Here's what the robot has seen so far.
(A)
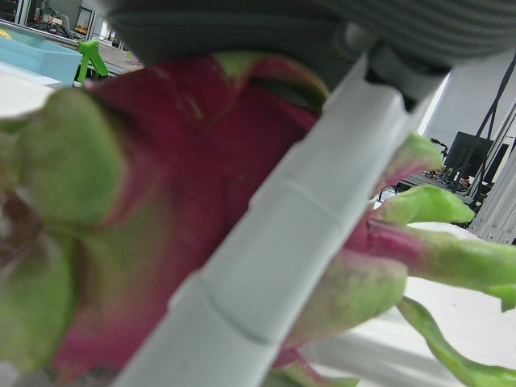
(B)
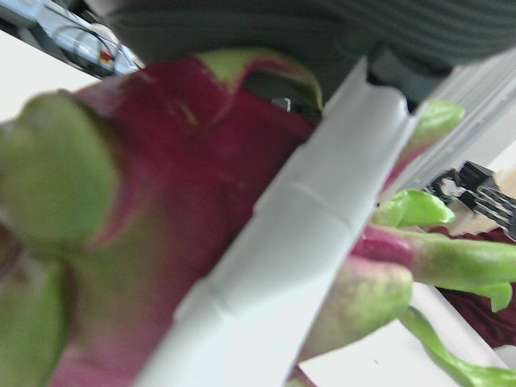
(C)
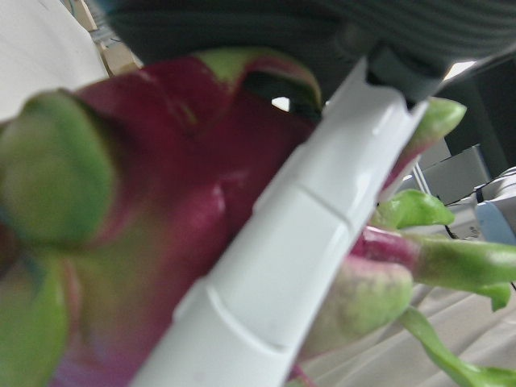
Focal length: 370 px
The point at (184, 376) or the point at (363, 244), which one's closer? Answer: the point at (184, 376)
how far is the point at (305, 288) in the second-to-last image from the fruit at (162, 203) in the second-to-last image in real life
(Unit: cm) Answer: roughly 3.5 centimeters
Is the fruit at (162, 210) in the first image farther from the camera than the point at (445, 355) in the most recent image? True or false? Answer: false
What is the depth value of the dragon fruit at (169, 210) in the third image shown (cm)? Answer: roughly 7.6 centimeters
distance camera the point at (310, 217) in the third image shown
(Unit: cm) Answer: roughly 6.6 centimeters
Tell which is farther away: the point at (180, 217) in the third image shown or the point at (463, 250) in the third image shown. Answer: the point at (463, 250) in the third image shown
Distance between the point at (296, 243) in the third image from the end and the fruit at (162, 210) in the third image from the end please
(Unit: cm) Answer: roughly 3.1 centimeters
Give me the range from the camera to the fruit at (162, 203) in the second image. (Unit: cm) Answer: roughly 7.9 centimeters
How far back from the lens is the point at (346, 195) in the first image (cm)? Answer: roughly 6.7 centimeters
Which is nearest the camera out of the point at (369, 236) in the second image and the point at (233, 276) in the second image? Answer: the point at (233, 276) in the second image
